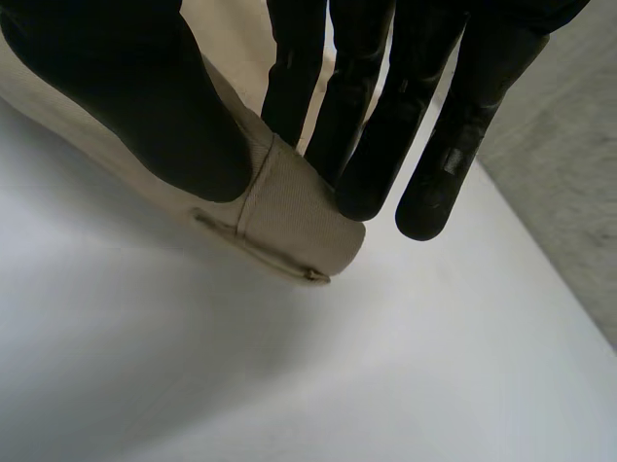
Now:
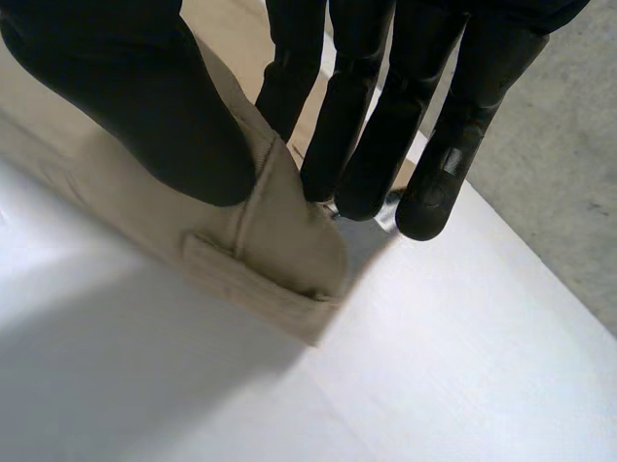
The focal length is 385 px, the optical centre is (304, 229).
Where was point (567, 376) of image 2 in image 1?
out of view
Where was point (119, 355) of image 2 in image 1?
[135, 403]
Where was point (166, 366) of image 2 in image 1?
[178, 429]
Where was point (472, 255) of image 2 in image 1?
[566, 388]
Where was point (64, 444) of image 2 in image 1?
out of view
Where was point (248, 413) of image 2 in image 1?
out of view
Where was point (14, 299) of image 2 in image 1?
[61, 317]
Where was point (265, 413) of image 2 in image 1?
out of view
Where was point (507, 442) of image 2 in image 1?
out of view
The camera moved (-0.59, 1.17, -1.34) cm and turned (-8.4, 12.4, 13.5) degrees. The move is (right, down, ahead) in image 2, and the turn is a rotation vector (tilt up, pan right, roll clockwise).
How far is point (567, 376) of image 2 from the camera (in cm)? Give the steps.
In image 1: out of view, so can't triangulate
Depth ≈ 38.2 cm
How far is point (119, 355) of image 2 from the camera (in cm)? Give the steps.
In image 1: (135, 403)
Lens distortion: small
Corrected for the turn = (135, 403) rotated by (8.4, -12.4, -13.5) degrees = (83, 400)
Parallax in y = 400 − 355 = 45 px
Pixels from centre = 400 − 229 = 171 px
Depth = (focal length × move down − pixels from centre × move ahead) / parallax = (385 × 1.17 − 171 × (-1.34)) / 45 = (450.45 − (-229.14)) / 45 = 679.59 / 45 = 15.1 cm
